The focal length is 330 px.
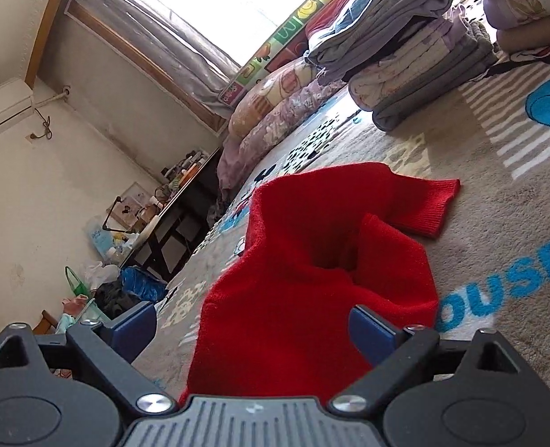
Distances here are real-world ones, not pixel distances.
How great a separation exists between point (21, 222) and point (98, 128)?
3.535 ft

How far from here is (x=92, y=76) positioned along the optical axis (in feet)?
6.866

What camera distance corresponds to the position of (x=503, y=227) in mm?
208

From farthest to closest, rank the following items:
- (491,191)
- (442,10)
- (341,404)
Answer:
(442,10) → (491,191) → (341,404)

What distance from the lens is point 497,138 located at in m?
0.275

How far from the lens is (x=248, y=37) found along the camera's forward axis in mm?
1690

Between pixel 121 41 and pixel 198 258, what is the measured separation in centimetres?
173.6

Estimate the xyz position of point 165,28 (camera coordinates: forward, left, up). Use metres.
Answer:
(1.647, 0.624, 1.154)

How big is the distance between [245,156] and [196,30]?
863 mm

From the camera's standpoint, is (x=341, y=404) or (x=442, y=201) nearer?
(x=341, y=404)

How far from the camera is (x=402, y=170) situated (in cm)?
40.5

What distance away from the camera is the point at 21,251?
5.232ft

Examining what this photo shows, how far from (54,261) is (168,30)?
156.4cm

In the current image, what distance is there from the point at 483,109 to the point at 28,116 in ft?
9.232

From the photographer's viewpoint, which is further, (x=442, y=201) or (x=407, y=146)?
(x=407, y=146)

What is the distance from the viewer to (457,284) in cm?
21.6

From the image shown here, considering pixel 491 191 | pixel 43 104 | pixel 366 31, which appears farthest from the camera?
pixel 43 104

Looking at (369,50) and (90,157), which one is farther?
(90,157)

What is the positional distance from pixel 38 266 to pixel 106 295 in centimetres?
63.1

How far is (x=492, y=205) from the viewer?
0.761ft

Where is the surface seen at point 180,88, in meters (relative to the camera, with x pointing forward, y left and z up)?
(1.966, 0.595, 0.873)

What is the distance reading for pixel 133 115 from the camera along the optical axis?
2231mm

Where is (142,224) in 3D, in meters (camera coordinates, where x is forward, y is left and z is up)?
(2.119, 0.888, -0.003)
